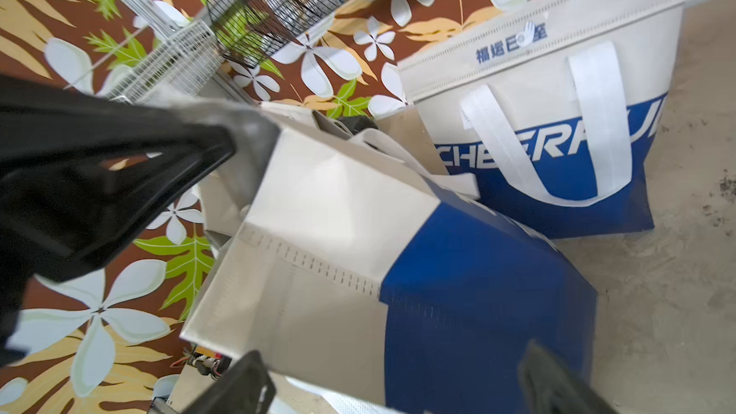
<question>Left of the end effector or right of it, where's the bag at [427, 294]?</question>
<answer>Right.</answer>
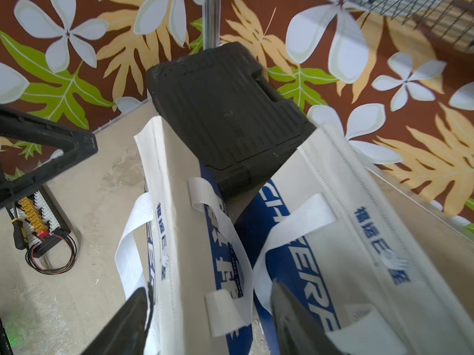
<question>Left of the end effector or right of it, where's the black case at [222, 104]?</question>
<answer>Right.</answer>
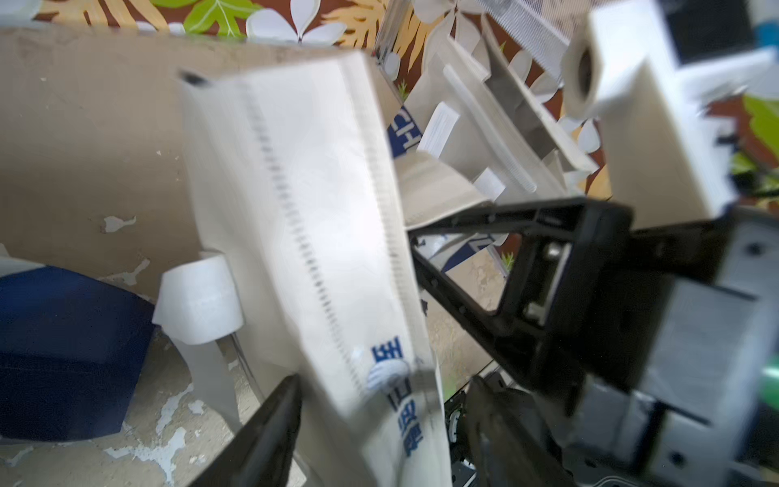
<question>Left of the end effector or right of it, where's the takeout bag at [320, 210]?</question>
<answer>Left.</answer>
